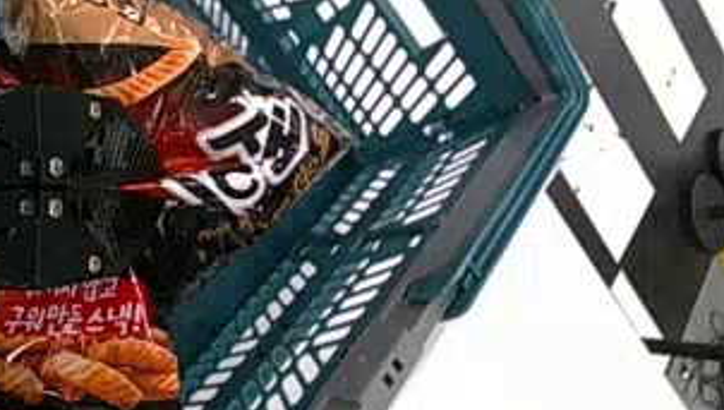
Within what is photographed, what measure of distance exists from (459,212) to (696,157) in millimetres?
2514

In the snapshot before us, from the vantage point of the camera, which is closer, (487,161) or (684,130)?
(487,161)

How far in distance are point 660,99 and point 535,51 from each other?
2.296 m

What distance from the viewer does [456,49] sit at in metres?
0.238

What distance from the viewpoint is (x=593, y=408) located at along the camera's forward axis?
460 mm

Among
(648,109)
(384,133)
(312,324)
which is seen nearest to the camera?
(312,324)

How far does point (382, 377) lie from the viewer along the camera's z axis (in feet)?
0.479

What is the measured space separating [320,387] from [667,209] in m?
2.282

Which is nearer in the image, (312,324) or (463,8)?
(312,324)

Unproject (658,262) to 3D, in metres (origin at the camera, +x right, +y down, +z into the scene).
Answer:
(1.087, 0.211, 2.008)

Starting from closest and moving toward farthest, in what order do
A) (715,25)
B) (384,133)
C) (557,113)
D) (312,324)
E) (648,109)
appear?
(312,324) → (557,113) → (384,133) → (648,109) → (715,25)

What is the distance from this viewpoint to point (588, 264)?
1.582 ft

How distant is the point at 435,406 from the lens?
363mm

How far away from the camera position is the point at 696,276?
2161 mm

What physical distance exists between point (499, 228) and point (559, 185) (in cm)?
163.8

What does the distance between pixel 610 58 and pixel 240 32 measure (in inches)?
79.27

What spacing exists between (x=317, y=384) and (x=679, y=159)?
7.989 ft

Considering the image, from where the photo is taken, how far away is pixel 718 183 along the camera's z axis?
7.452 ft

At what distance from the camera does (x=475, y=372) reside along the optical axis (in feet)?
1.270

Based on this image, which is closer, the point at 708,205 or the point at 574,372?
the point at 574,372

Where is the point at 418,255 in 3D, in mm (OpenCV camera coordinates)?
(20, 18, 188)

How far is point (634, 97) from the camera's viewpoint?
2062mm

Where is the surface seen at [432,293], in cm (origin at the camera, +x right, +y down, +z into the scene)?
(2.1, 2.7, 16.3)
